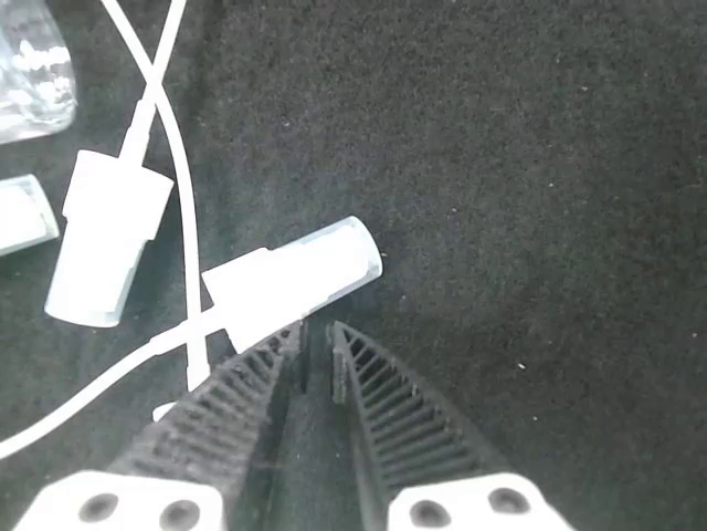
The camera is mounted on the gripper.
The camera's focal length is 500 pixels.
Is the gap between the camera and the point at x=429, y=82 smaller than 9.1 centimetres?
nope
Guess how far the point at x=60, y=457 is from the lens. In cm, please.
13.7 centimetres
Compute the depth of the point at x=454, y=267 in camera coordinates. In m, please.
0.141 metres
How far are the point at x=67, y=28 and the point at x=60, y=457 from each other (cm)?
12.0 centimetres
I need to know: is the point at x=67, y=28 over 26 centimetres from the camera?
nope
